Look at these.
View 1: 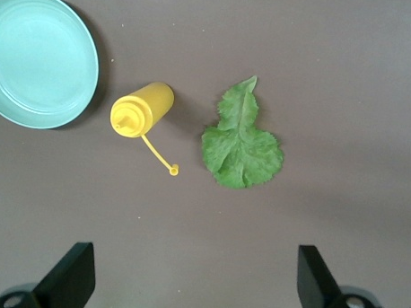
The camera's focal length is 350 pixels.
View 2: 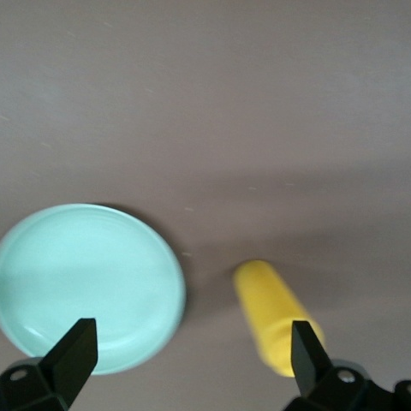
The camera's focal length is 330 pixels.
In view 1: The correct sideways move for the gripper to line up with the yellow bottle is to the left.
